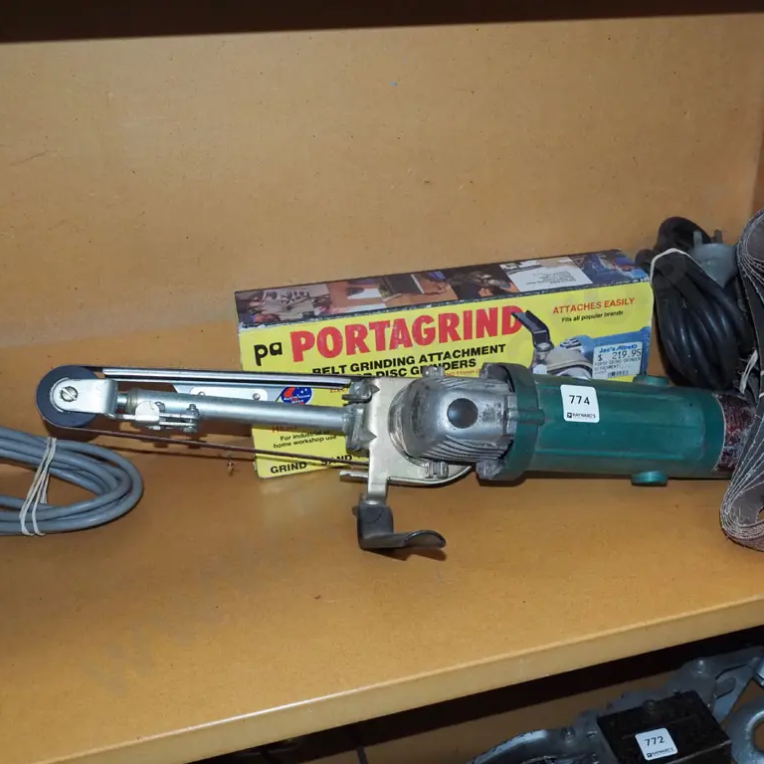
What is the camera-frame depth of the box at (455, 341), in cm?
72.7
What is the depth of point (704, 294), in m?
0.713
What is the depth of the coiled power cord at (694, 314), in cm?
75.4
